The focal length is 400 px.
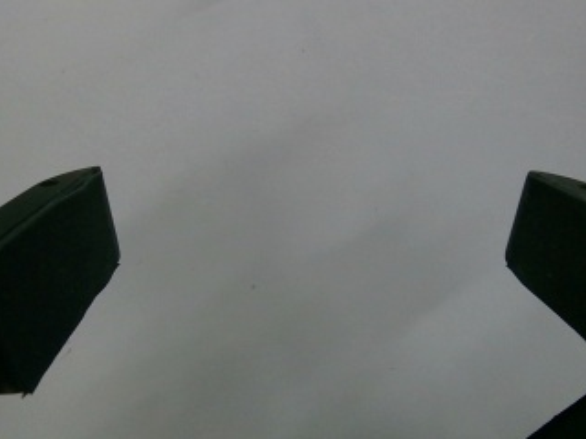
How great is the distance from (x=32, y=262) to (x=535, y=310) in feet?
0.56

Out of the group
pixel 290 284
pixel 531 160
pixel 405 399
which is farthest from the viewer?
pixel 531 160

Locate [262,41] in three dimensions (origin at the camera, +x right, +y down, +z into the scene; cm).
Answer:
(-1.8, -10.3, 22.9)

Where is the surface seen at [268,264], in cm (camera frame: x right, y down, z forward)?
(-1.1, 1.9, 17.0)

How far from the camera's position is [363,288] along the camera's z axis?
6.46 inches

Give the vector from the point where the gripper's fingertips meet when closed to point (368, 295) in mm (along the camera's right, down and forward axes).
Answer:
(27, 36, 55)

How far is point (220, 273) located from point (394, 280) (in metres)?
0.07

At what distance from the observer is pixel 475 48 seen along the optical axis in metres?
0.22

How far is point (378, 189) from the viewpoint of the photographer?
18.4 cm

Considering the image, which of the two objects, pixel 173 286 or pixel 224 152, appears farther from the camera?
pixel 224 152

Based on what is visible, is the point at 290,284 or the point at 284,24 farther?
the point at 284,24

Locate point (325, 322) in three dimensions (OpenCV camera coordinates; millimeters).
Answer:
(13, 41, 158)

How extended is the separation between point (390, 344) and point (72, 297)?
0.387 ft

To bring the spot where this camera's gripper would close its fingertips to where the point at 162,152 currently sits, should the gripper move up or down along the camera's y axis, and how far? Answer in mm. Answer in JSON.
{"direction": "up", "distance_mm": 29}

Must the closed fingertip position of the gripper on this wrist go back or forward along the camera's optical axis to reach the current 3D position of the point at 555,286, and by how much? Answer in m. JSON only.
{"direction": "back", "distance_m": 0.028}

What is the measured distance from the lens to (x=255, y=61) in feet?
0.73

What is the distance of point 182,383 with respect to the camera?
5.91 inches

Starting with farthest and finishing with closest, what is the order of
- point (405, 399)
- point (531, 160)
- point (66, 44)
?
point (66, 44) > point (531, 160) > point (405, 399)

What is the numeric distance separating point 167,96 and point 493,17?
0.633 feet

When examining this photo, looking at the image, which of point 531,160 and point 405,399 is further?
point 531,160

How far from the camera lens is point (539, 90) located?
20.7 centimetres

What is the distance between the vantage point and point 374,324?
0.16m

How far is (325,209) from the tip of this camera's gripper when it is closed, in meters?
0.07

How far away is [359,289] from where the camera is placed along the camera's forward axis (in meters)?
0.16

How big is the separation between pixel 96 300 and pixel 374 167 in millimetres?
137

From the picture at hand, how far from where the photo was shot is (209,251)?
0.569 ft

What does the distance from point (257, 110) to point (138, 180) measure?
6.9 centimetres
